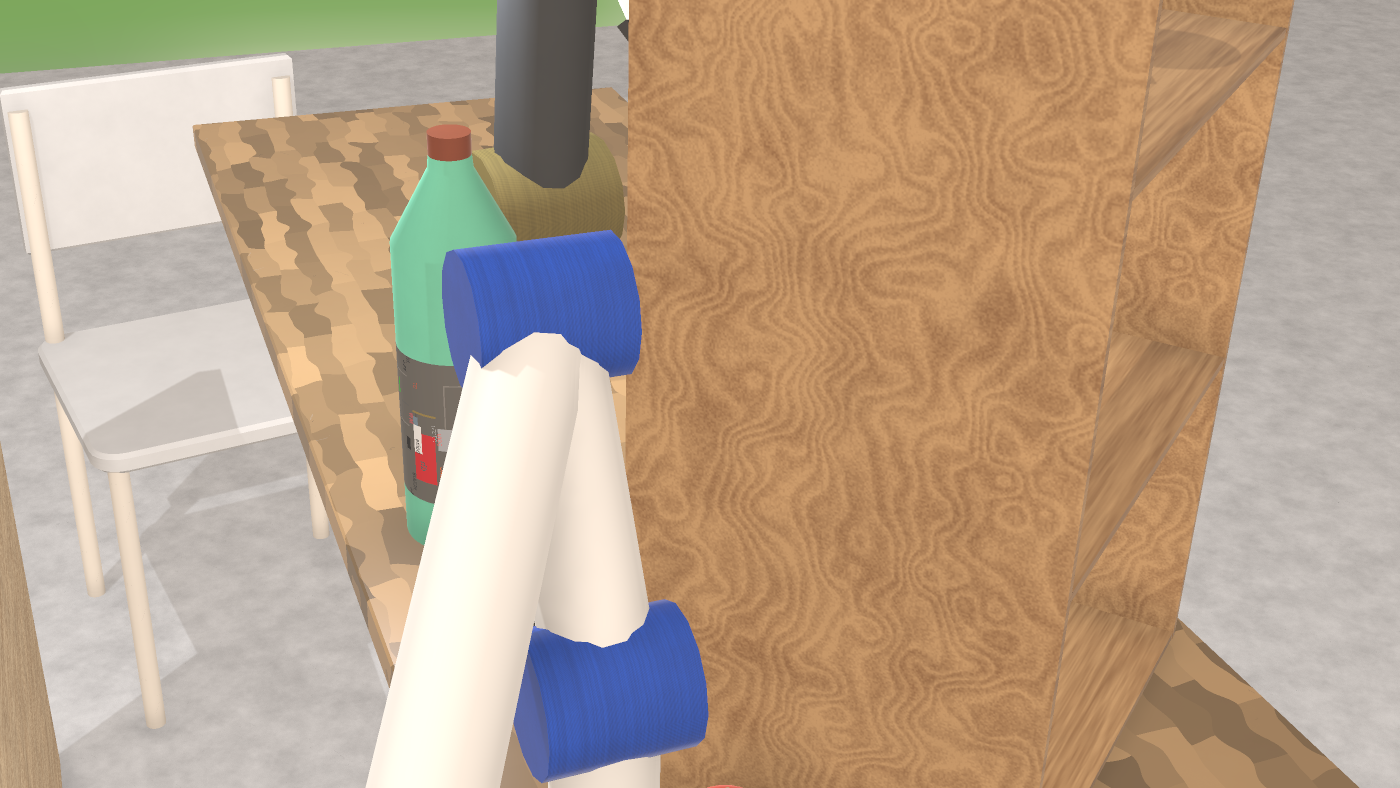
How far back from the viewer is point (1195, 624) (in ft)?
9.221

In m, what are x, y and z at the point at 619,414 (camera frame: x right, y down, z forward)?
(-0.069, 0.018, 1.467)

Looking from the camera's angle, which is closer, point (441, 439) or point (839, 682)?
point (839, 682)

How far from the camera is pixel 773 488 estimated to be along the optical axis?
2.984ft

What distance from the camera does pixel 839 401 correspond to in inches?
34.11

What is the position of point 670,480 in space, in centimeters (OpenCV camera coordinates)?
(-1.6, 4.7, 94.2)

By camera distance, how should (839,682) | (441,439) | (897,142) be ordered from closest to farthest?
(897,142), (839,682), (441,439)

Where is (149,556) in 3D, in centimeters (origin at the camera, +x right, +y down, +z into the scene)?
(-93.2, 27.5, 290.5)

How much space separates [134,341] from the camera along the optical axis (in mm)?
2595

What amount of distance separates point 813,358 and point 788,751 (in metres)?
0.251

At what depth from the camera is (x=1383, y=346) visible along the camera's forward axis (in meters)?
3.767

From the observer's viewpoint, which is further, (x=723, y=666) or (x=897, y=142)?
(x=723, y=666)

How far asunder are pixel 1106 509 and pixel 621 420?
23.81 inches

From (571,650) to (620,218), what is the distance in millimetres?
778

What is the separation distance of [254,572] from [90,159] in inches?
29.60

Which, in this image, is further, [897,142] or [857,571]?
[857,571]

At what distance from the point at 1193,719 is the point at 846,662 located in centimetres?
31.2

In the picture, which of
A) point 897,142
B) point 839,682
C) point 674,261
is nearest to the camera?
point 897,142

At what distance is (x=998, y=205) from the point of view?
78.1 centimetres

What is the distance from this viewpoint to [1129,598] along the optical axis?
3.939ft

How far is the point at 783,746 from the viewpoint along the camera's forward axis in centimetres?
98.1

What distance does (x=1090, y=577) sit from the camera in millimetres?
1209

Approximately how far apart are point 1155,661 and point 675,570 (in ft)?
1.269
